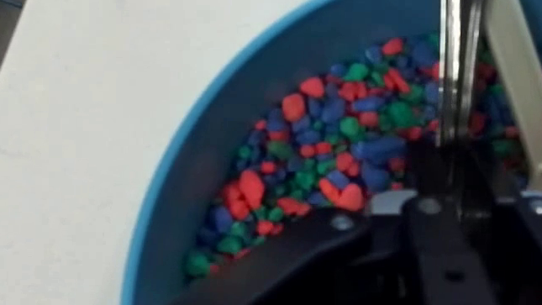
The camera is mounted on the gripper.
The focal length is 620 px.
> Need depth of the pale flat stick seen at (523, 82) from the camera. Roughly is fine.
16 cm
> From where this photo was taken, how far away is pixel (309, 178)? Roughly is fine.
18 cm
> Give the depth of pixel (395, 92) relative to the camera. Roughly is fine.
17 cm
> Which of these is closer to the viewer: pixel (74, 16) or pixel (364, 111)?
Pixel (364, 111)
> Say the depth of pixel (328, 107). Roughly is fine.
17 cm
> Please tell me the depth of pixel (77, 90) as seen from the camera. Roughly is fine.
20 cm
> Estimate the distance from the camera to pixel (76, 163). Roughly is fine.
20 cm
> how far pixel (364, 111) from pixel (77, 90)
Roughly is fine.
9 cm
